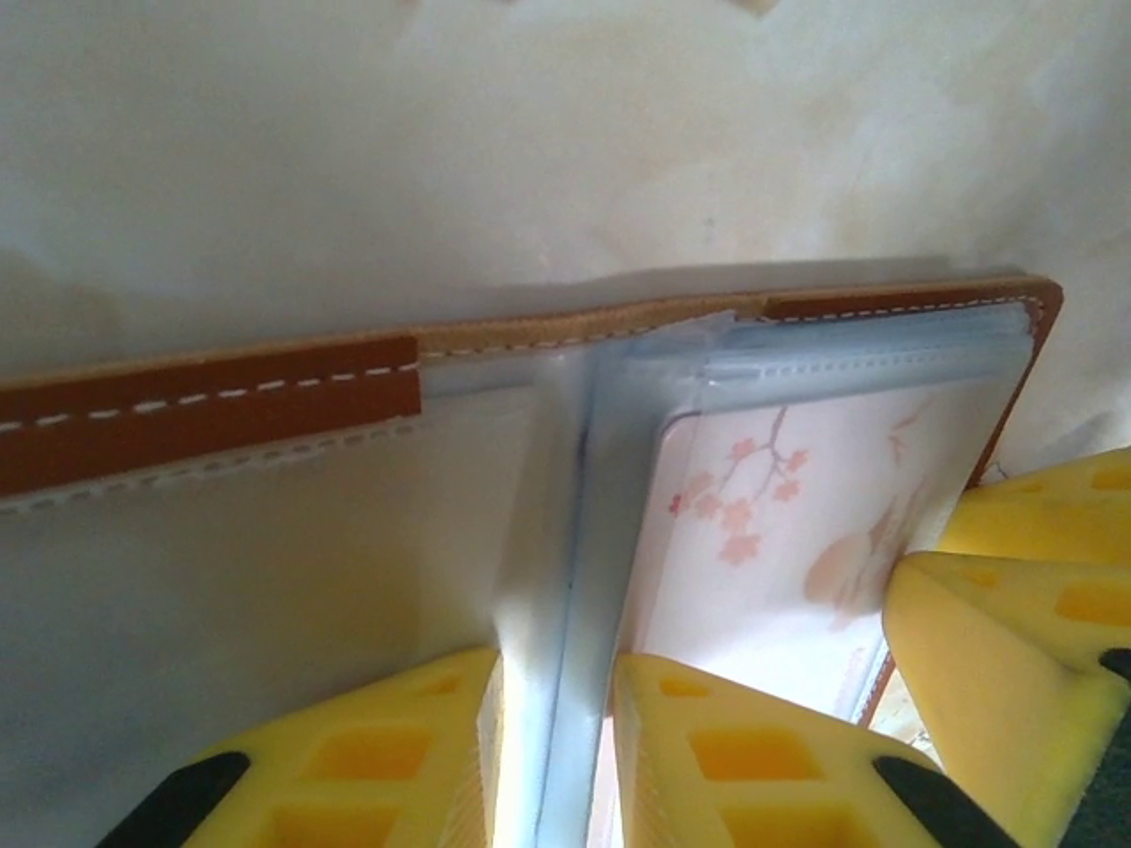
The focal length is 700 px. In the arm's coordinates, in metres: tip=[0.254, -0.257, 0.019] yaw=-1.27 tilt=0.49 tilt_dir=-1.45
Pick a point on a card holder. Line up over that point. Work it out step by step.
Card holder: at (288, 525)
Spot straight below the gripper: (559, 683)
Error right in the image ≈ -0.028 m
Error up in the image ≈ 0.033 m
Image right, in the arm's axes = (cos(yaw), sin(yaw)) = (cos(-1.27), sin(-1.27)) = (0.296, -0.955)
Image up, in the arm's axes = (-sin(yaw), cos(yaw)) = (0.955, 0.296)
Move = error right × image right + error up × image up = -0.028 × (0.296, -0.955) + 0.033 × (0.955, 0.296) = (0.023, 0.037) m
New position = tip + move = (0.254, -0.257) + (0.023, 0.037) = (0.277, -0.220) m
Distance to move = √(0.023² + 0.037²) = 0.044 m
Lined up to begin with (within 0.02 m)? 0.044 ≥ 0.02, so no
